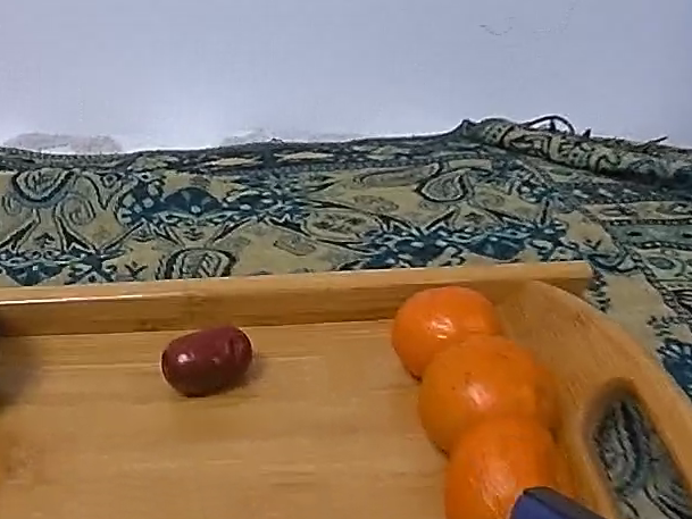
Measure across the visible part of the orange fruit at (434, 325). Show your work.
Real size ≈ 3.6 cm
Endpoints: (394, 348), (485, 297)
Size in pixels = √((485 - 394)² + (348 - 297)²) = 104 px
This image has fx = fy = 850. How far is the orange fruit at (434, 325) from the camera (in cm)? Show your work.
Distance from the camera = focal length · real size / size in pixels = 850 · 3.6 / 104 = 29.4 cm
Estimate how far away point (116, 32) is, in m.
0.63
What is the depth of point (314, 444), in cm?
26.7
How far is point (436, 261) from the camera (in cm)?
39.1
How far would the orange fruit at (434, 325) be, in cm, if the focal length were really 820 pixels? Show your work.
Distance from the camera = focal length · real size / size in pixels = 820 · 3.6 / 104 = 28.4 cm
